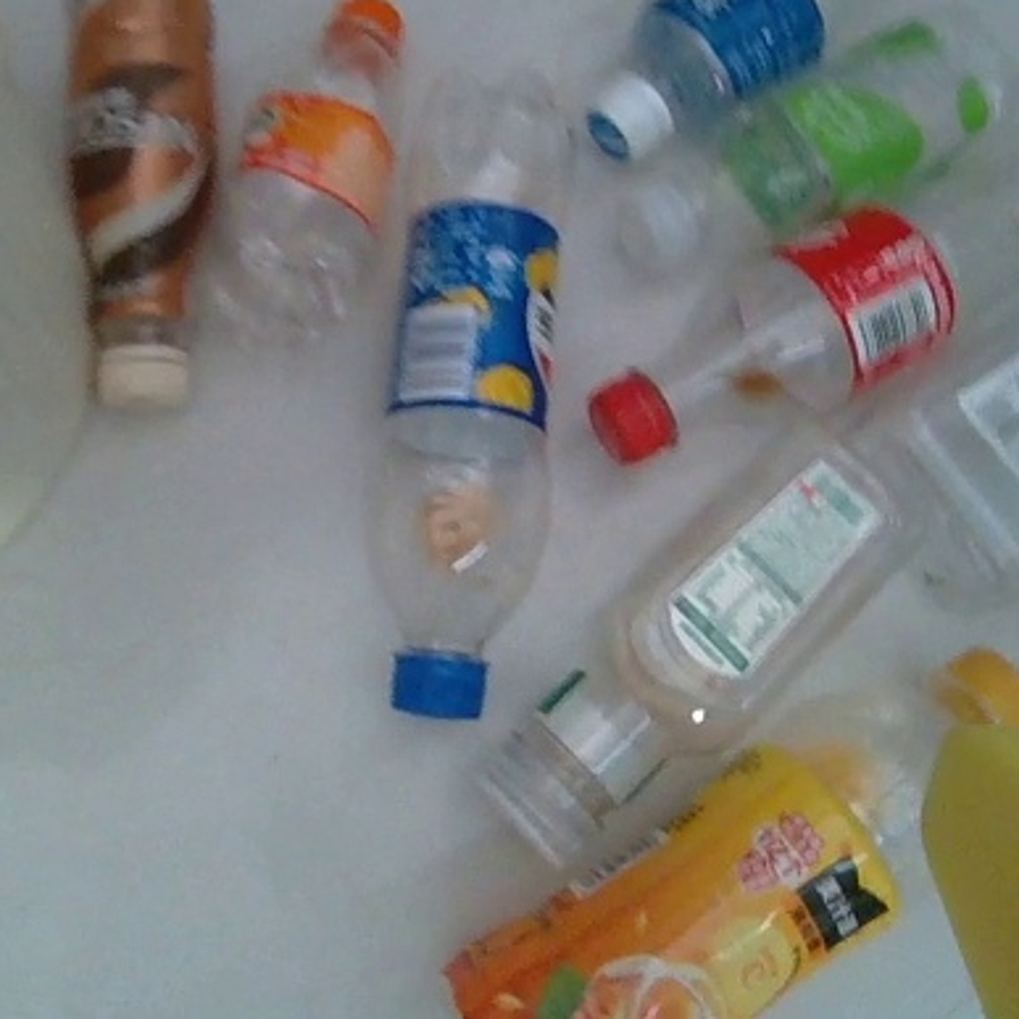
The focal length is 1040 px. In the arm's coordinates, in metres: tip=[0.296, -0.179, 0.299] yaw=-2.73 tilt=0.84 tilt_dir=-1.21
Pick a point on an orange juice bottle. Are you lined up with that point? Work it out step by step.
Orange juice bottle: pixel (680, 925)
Where the gripper would land if lowered straight down: (389, 813)
Error right in the image ≈ 0.080 m
Error up in the image ≈ -0.031 m
Image right, in the arm's axes = (cos(yaw), sin(yaw)) = (cos(-2.73), sin(-2.73)) = (-0.916, -0.400)
Image up, in the arm's axes = (-sin(yaw), cos(yaw)) = (0.400, -0.916)
Move = error right * image right + error up * image up = 0.080 * (-0.916, -0.400) + (-0.031) * (0.400, -0.916) = (-0.086, -0.004) m
New position = tip + move = (0.296, -0.179) + (-0.086, -0.004) = (0.210, -0.183) m
Length of the move = sqrt((-0.086)^2 + (-0.004)^2) = 0.086 m
Lined up (within 0.02 m)? 0.086 >= 0.02, so no
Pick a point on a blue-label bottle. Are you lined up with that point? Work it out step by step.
Blue-label bottle: pixel (464, 425)
Where the gripper would land if lowered straight down: (389, 813)
Error right in the image ≈ 0.023 m
Error up in the image ≈ 0.118 m
Image right, in the arm's axes = (cos(yaw), sin(yaw)) = (cos(-2.73), sin(-2.73)) = (-0.916, -0.400)
Image up, in the arm's axes = (-sin(yaw), cos(yaw)) = (0.400, -0.916)
Move = error right * image right + error up * image up = 0.023 * (-0.916, -0.400) + 0.118 * (0.400, -0.916) = (0.026, -0.117) m
New position = tip + move = (0.296, -0.179) + (0.026, -0.117) = (0.322, -0.296) m
Length of the move = sqrt(0.026^2 + (-0.117)^2) = 0.120 m
Lined up (within 0.02 m)? 0.120 >= 0.02, so no
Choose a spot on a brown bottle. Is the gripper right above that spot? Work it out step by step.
Brown bottle: pixel (140, 175)
Where the gripper would land if lowered straight down: (389, 813)
Error right in the image ≈ -0.091 m
Error up in the image ≈ 0.212 m
Image right, in the arm's axes = (cos(yaw), sin(yaw)) = (cos(-2.73), sin(-2.73)) = (-0.916, -0.400)
Image up, in the arm's axes = (-sin(yaw), cos(yaw)) = (0.400, -0.916)
Move = error right * image right + error up * image up = -0.091 * (-0.916, -0.400) + 0.212 * (0.400, -0.916) = (0.168, -0.158) m
New position = tip + move = (0.296, -0.179) + (0.168, -0.158) = (0.464, -0.337) m
Length of the move = sqrt(0.168^2 + (-0.158)^2) = 0.231 m
Lined up (within 0.02 m)? 0.231 >= 0.02, so no
